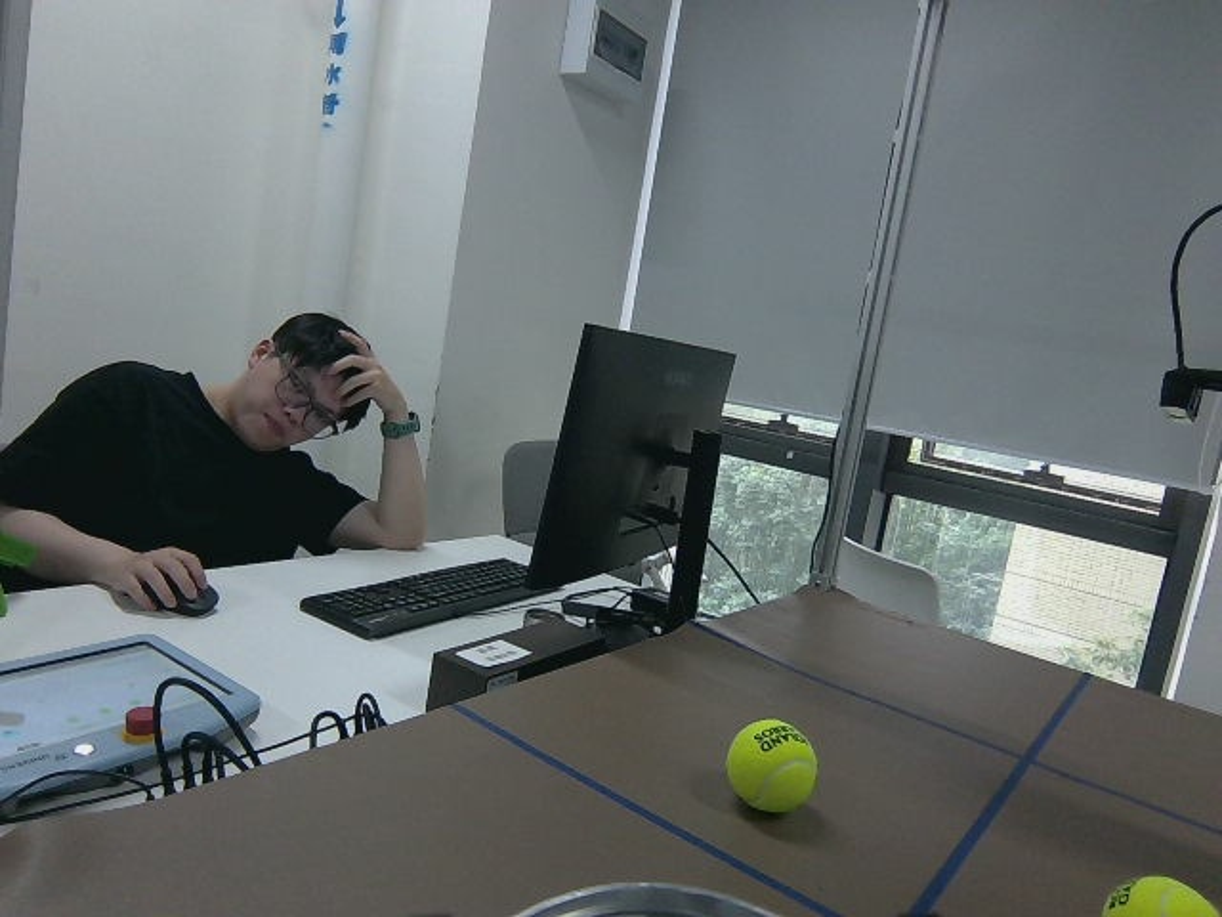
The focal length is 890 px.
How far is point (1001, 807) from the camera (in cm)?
75.9
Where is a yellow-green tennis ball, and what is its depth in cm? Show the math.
Location: (770, 759)
Edge pixels: (739, 733), (805, 799)
Size in the image = √((805 − 739)² + (799 − 733)²) = 93 px
Physical size ≈ 6.7 cm
Distance = focal length × physical size ÷ size in the image = 890 × 6.7 ÷ 93 = 64.1 cm
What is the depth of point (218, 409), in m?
1.402
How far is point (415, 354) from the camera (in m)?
2.376
